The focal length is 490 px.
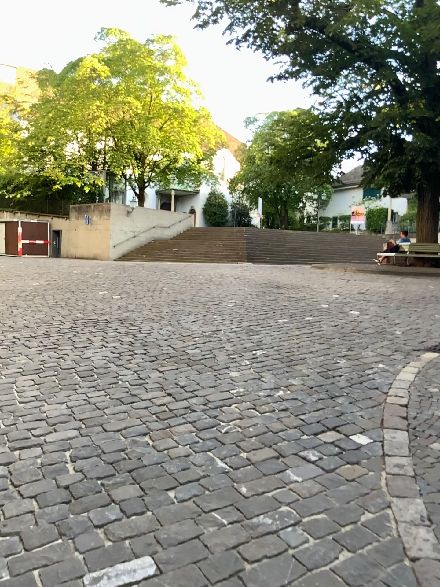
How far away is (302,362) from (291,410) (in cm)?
119

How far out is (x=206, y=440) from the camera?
3.01 m

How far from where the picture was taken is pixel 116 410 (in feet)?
11.1

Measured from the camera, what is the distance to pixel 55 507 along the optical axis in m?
2.26

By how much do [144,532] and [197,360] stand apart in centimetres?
257

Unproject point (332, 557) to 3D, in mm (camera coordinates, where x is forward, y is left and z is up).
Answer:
(1998, -465, -1109)

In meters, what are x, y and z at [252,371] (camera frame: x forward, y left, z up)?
(4.36, -0.30, -0.76)

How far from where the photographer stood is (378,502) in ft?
7.83

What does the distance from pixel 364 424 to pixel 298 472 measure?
0.85 metres

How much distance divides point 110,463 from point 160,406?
869 mm

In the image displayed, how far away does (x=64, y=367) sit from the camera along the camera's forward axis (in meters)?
4.31

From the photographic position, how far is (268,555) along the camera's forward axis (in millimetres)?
1981

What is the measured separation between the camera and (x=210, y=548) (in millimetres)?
2006

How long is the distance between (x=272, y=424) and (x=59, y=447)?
1362mm

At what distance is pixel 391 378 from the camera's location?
13.8 ft

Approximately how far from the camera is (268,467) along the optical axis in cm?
269

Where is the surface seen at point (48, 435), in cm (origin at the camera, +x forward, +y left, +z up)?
(296, 104, -91)

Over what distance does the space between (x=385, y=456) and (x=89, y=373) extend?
2471mm
